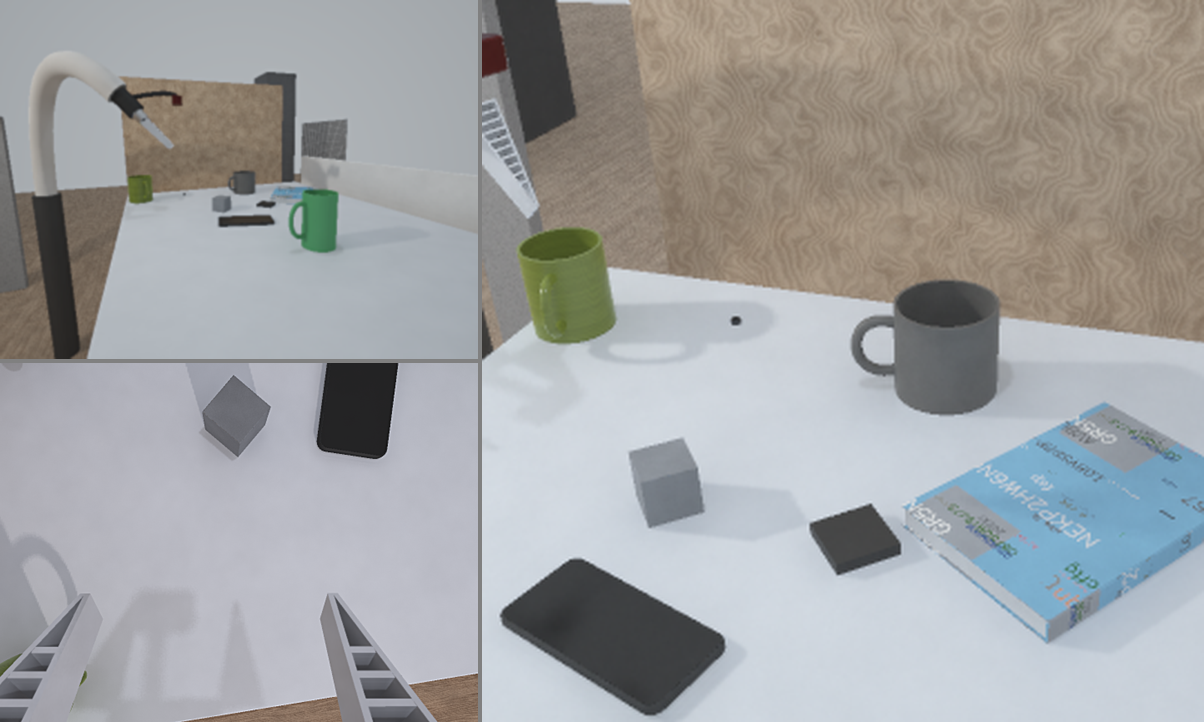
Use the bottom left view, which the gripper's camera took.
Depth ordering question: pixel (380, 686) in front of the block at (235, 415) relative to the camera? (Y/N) Y
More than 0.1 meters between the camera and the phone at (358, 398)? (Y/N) Y
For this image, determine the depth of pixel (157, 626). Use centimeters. Approx. 30.1 centimeters
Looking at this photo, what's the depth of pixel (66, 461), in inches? Approx. 11.8 inches
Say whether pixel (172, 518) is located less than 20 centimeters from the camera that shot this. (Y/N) N
